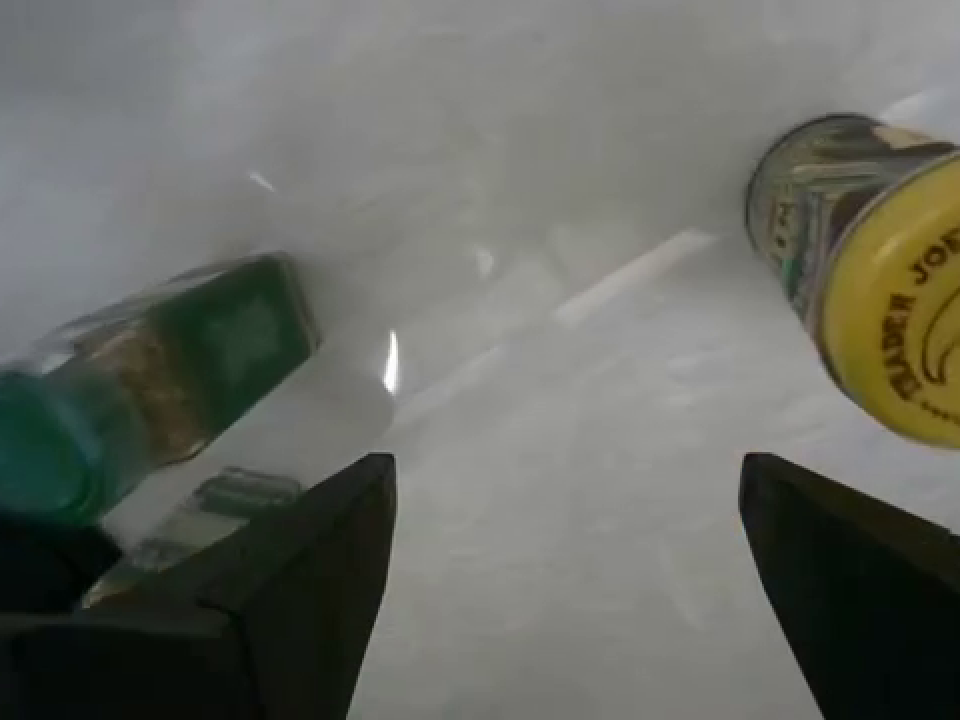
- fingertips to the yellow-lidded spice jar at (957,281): right by 0.06 meters, then up by 0.03 meters, then forward by 0.00 meters
